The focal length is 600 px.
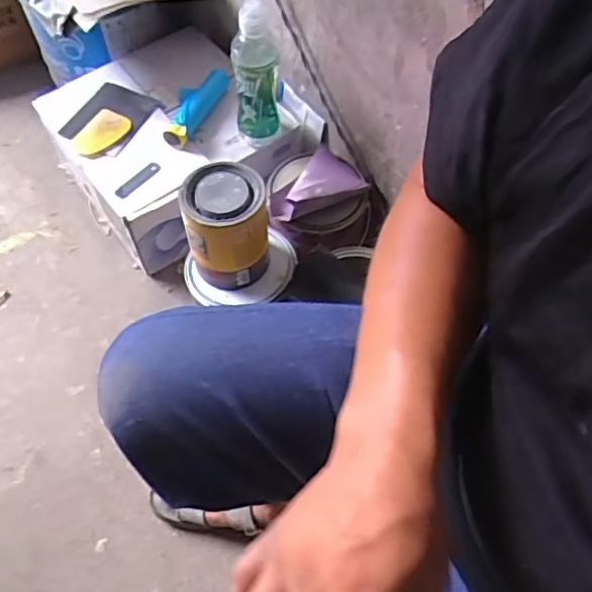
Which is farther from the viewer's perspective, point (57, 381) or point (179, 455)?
point (57, 381)

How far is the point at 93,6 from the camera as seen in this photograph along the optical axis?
89.3 centimetres

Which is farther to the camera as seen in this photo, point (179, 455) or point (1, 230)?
point (1, 230)

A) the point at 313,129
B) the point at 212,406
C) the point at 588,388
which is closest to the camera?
the point at 588,388

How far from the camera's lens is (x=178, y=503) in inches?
19.78

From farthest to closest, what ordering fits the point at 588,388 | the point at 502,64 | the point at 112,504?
1. the point at 112,504
2. the point at 502,64
3. the point at 588,388

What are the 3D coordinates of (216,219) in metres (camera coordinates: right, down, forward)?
(-0.096, -0.092, 0.727)

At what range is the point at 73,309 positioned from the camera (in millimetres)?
996

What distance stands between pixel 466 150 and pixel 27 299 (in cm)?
87.0

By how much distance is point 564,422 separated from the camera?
0.278 meters

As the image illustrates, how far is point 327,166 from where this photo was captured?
3.016ft

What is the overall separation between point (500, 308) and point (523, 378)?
0.123 feet

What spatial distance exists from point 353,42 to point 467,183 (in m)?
0.547

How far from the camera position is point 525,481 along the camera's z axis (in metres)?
0.316

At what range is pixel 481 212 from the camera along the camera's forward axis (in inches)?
13.42

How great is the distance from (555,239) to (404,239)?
133mm

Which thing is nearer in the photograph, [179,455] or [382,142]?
[179,455]

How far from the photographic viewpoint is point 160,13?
0.992 metres

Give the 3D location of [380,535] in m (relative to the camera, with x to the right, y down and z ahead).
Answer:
(0.038, 0.107, 0.270)

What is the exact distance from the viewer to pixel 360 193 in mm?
916

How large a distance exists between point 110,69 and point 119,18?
3.38 inches

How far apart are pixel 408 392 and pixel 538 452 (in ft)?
0.230

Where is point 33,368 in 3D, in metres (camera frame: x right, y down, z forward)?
(-0.412, 0.114, 0.947)
